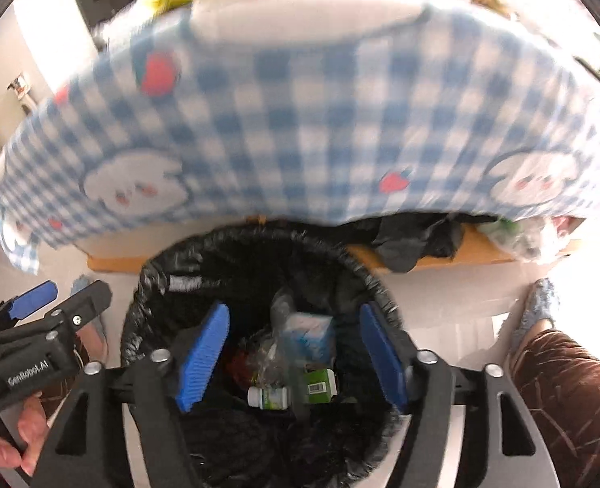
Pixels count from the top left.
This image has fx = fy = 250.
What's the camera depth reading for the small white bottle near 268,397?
approximately 353 millimeters
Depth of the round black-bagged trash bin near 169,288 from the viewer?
approximately 239 millimeters
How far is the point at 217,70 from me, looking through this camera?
approximately 89 millimeters
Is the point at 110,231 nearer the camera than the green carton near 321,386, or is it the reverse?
the point at 110,231
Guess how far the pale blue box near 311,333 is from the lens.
approximately 320 millimeters
